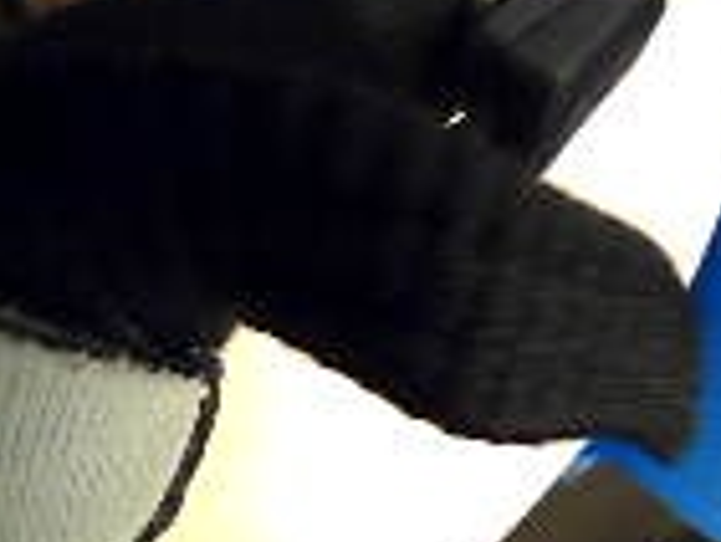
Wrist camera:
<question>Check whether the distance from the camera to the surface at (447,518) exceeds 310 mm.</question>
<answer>No</answer>
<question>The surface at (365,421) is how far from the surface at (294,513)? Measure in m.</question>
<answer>About 0.04 m</answer>
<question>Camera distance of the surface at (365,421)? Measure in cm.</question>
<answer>About 13 cm</answer>
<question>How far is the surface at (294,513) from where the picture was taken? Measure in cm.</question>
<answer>About 12 cm</answer>
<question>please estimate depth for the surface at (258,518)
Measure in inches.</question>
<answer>About 5 in</answer>
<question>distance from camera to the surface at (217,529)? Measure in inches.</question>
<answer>About 5 in</answer>
